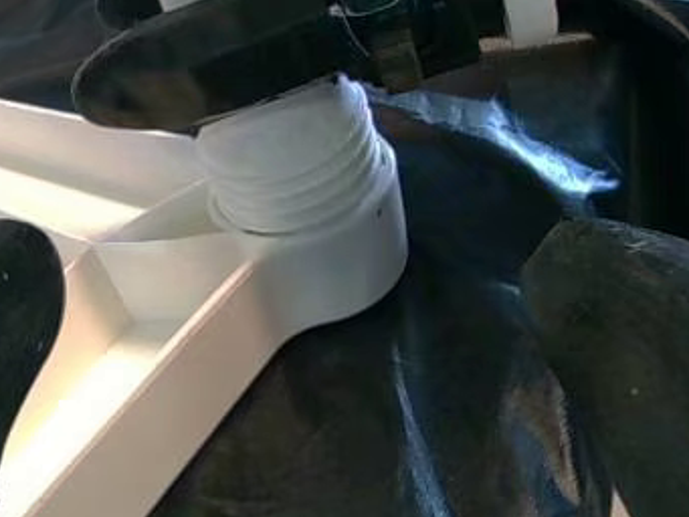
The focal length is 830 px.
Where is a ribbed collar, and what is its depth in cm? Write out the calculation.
Pixel: (302, 184)
Edges: (208, 199), (378, 134)
Apparent span = √((378 - 208)² + (199 - 134)²) = 182 px
Physical span ≈ 4.9 cm
Distance = focal length × physical span / apparent span = 830 × 4.9 / 182 = 22.3 cm
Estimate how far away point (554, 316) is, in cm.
9.5
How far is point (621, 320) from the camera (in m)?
0.082
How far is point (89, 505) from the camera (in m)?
0.182
